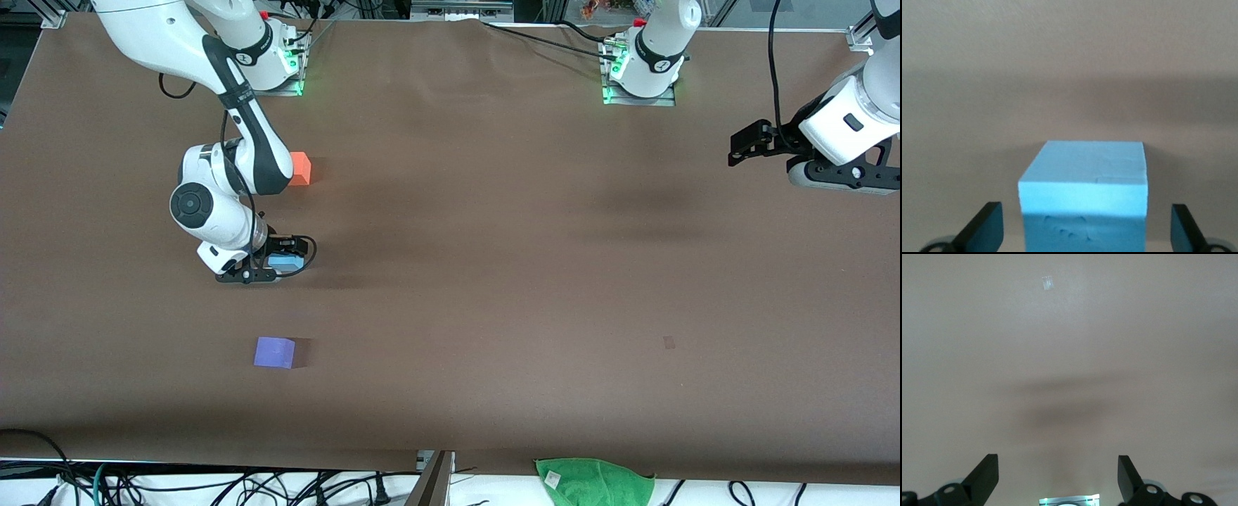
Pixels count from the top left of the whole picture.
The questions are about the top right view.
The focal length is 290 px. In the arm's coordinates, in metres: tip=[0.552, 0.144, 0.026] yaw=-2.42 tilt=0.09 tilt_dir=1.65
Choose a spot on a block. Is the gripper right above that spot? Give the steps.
Block: at (1084, 213)
Going straight down, the gripper lands at: (1089, 210)
Error right in the picture ≈ 0.001 m
Error up in the picture ≈ 0.016 m
Picture right, in the arm's axes = (cos(yaw), sin(yaw)) = (cos(-2.42), sin(-2.42)) = (-0.751, -0.661)
Picture up, in the arm's axes = (-sin(yaw), cos(yaw)) = (0.661, -0.751)
Move = error right × picture right + error up × picture up = 0.001 × (-0.751, -0.661) + 0.016 × (0.661, -0.751) = (0.010, -0.013) m
Target = tip + move = (0.552, 0.144) + (0.010, -0.013) = (0.562, 0.131) m
Length of the move = √(0.010² + (-0.013)²) = 0.016 m
Lined up (within 0.02 m)? 0.016 < 0.02, so yes
